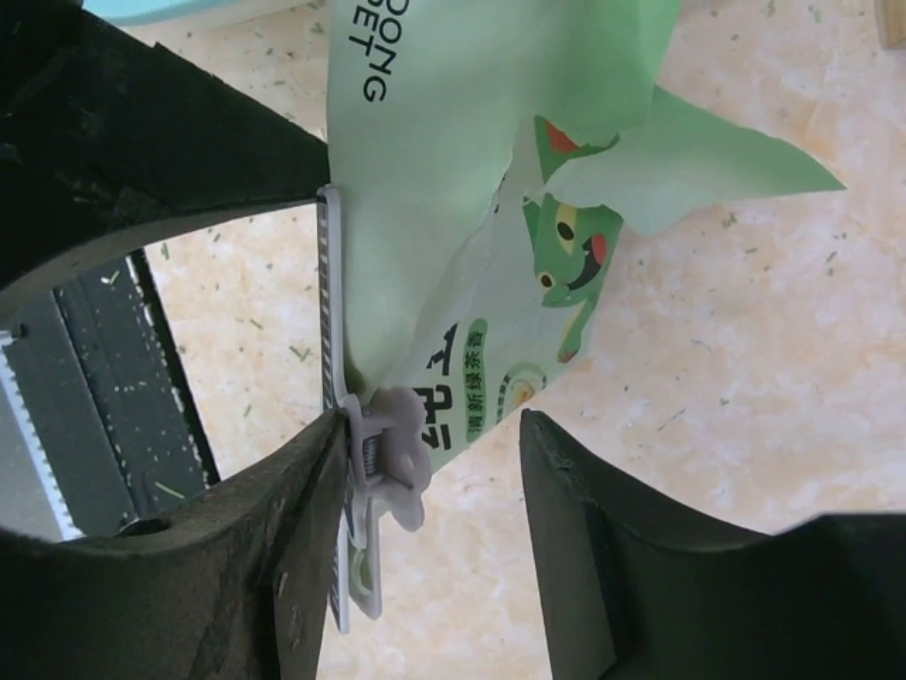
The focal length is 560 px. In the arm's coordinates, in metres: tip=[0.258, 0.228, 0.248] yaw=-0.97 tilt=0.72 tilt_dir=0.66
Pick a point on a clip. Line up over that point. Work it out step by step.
Clip: pixel (388, 473)
Going straight down, the gripper lands at: (451, 358)
Error right in the picture ≈ -0.015 m
Error up in the picture ≈ -0.019 m
Picture right, in the arm's axes = (cos(yaw), sin(yaw)) = (cos(-0.97), sin(-0.97)) = (0.565, -0.825)
Picture up, in the arm's axes = (-sin(yaw), cos(yaw)) = (0.825, 0.565)
Move = error right × picture right + error up × picture up = -0.015 × (0.565, -0.825) + (-0.019) × (0.825, 0.565) = (-0.024, 0.002) m
New position = tip + move = (0.258, 0.228) + (-0.024, 0.002) = (0.234, 0.230) m
Length of the move = √((-0.024)² + 0.002²) = 0.024 m
Lined up before the move (within 0.02 m)? 0.024 ≥ 0.02, so no
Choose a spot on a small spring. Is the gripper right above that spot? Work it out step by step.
Small spring: pixel (370, 446)
Going straight down, the gripper lands at: (451, 358)
Error right in the picture ≈ -0.020 m
Error up in the picture ≈ -0.009 m
Picture right, in the arm's axes = (cos(yaw), sin(yaw)) = (cos(-0.97), sin(-0.97)) = (0.565, -0.825)
Picture up, in the arm's axes = (-sin(yaw), cos(yaw)) = (0.825, 0.565)
Move = error right × picture right + error up × picture up = -0.020 × (0.565, -0.825) + (-0.009) × (0.825, 0.565) = (-0.019, 0.011) m
New position = tip + move = (0.258, 0.228) + (-0.019, 0.011) = (0.239, 0.239) m
Length of the move = √((-0.019)² + 0.011²) = 0.022 m
Lined up (within 0.02 m)? 0.022 ≥ 0.02, so no
